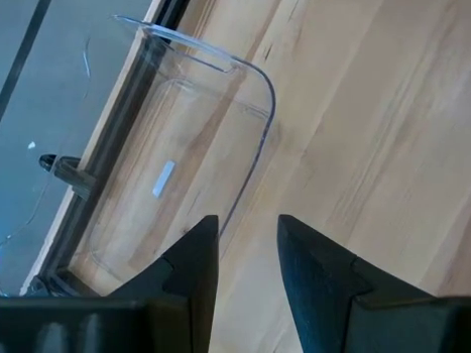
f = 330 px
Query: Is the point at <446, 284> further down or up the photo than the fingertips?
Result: down
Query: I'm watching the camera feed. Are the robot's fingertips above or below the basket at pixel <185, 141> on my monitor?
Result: below
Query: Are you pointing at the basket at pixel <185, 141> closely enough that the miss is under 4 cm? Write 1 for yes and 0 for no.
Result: 0
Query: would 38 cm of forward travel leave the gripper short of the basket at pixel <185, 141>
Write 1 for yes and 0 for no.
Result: 0
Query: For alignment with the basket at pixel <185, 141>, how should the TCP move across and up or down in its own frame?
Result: left by 5.0 cm, then down by 3.0 cm
